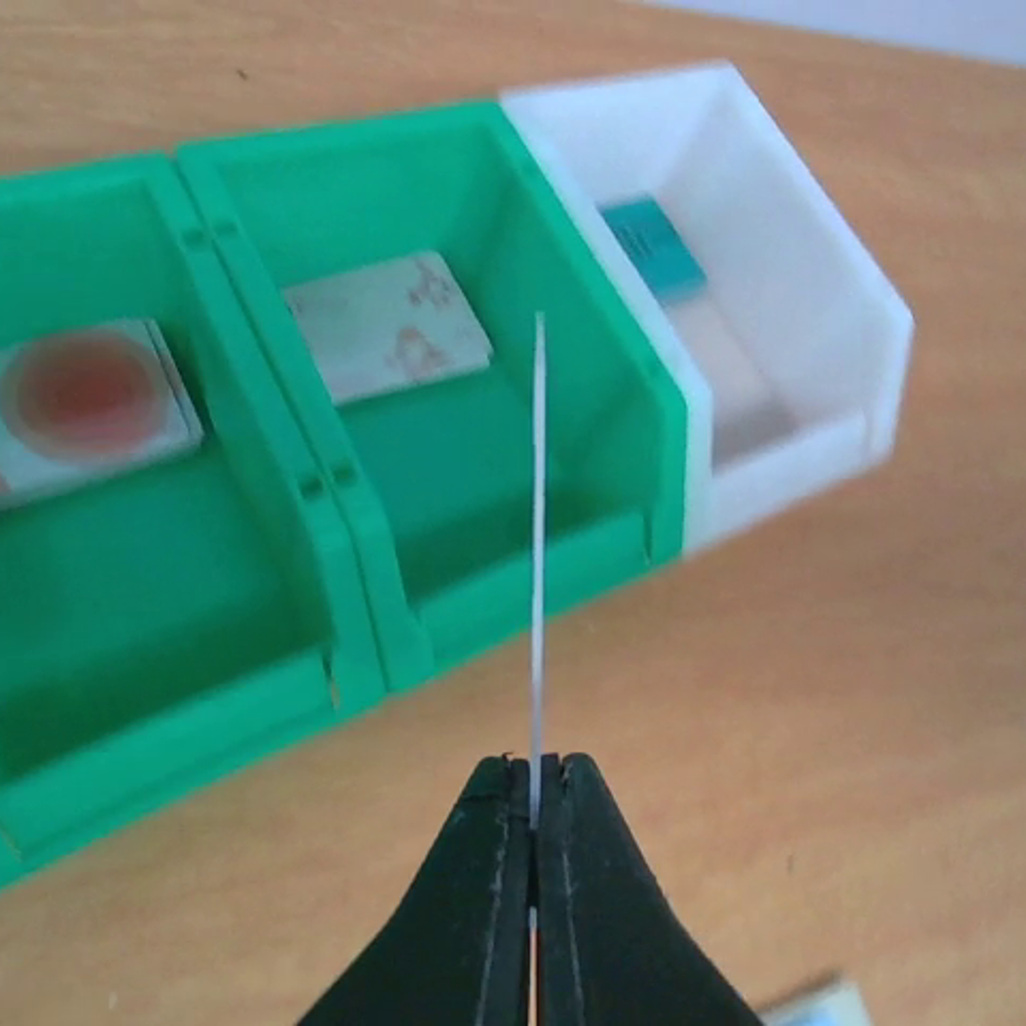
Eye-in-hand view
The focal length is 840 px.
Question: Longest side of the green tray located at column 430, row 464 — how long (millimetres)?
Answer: 183 millimetres.

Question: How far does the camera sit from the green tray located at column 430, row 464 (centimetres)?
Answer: 32.7 centimetres.

